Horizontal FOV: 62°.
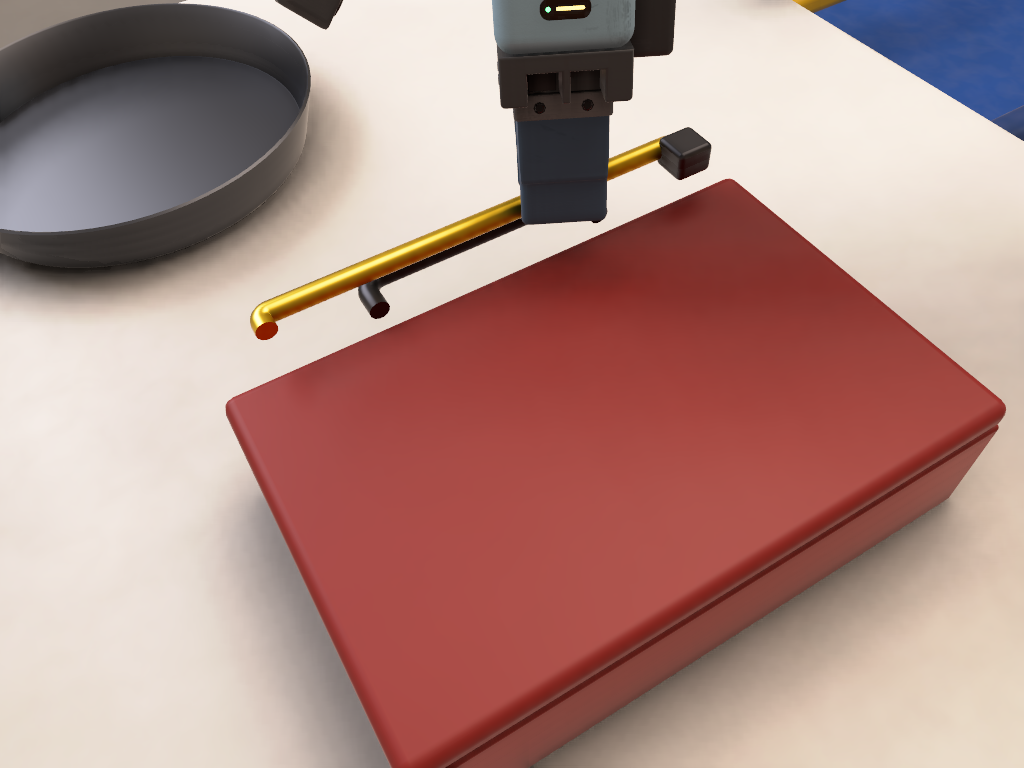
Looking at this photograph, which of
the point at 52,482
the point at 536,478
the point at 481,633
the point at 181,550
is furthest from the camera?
the point at 52,482

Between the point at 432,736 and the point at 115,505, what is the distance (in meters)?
0.231

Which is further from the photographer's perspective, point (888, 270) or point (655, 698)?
point (888, 270)

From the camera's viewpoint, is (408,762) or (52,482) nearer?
(408,762)

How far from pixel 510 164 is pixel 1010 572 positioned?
37.7cm

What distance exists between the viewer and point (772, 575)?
327 mm

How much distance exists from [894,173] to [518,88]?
332 mm

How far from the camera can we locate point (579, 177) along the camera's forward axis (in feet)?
1.223

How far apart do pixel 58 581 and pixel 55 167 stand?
0.322 m

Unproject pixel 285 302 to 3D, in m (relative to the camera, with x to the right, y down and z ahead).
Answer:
(-0.097, -0.035, 0.362)

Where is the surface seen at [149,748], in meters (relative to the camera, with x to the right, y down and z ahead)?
(-0.149, 0.149, 0.347)

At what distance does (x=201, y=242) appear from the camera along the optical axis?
1.759ft

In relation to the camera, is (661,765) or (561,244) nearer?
(661,765)

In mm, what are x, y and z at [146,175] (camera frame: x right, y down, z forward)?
(-247, -141, 573)

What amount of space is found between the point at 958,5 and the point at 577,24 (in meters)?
1.809

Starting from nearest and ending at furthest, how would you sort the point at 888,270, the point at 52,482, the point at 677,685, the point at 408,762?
the point at 408,762
the point at 677,685
the point at 52,482
the point at 888,270

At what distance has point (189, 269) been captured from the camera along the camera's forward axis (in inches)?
20.52

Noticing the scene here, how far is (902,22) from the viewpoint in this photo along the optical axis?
171.5 centimetres

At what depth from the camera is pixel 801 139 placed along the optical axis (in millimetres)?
577

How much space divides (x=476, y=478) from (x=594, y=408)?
0.191 ft

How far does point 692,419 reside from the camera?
1.135ft

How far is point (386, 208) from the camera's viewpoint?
55.0 centimetres

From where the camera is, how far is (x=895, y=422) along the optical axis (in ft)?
1.119
